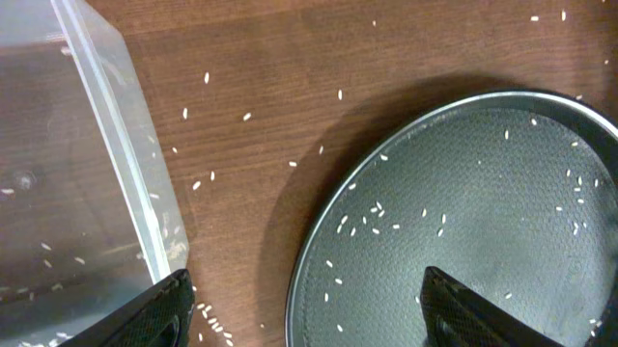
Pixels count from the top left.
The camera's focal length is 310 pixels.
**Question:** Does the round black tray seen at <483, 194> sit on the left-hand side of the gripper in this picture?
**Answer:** no

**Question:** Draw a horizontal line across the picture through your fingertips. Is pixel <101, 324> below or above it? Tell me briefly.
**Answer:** In the picture, pixel <101, 324> is below the fingertips.

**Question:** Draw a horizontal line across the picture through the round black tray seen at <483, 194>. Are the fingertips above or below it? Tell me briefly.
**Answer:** The fingertips appear below the round black tray seen at <483, 194> in the picture.

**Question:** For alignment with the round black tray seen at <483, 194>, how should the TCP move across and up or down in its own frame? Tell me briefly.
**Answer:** Move 15.2cm right and 6.3cm down.

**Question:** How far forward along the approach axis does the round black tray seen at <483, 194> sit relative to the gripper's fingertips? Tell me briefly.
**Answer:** I'd say 16.7cm.

